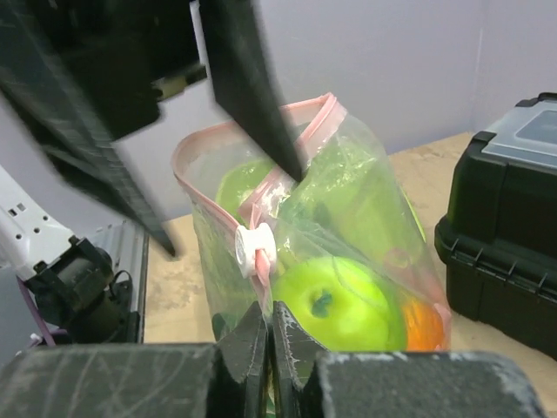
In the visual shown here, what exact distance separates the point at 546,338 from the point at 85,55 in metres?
0.449

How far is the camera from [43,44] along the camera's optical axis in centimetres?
12.2

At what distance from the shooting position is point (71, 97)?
4.91 inches

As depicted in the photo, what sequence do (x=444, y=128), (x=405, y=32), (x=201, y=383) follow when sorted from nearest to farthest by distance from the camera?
(x=201, y=383), (x=405, y=32), (x=444, y=128)

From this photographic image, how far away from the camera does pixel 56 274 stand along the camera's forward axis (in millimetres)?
419

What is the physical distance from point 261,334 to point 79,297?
1.349 ft

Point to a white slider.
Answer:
[252,249]

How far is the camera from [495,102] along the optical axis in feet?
2.493

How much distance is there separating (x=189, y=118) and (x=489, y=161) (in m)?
0.524

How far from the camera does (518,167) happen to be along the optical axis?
31.9cm

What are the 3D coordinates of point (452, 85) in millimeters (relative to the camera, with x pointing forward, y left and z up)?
(793, -366, 258)

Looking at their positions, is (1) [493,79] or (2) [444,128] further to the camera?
(2) [444,128]

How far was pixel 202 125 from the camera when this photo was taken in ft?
2.337

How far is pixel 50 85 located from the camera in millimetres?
122

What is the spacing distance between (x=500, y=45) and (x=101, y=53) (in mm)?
770

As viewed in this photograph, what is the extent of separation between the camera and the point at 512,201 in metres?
0.332

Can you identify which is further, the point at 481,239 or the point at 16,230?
the point at 16,230

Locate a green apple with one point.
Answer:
[339, 300]

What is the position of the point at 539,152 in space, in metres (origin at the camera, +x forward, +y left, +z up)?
(0.327, -0.226, 0.049)
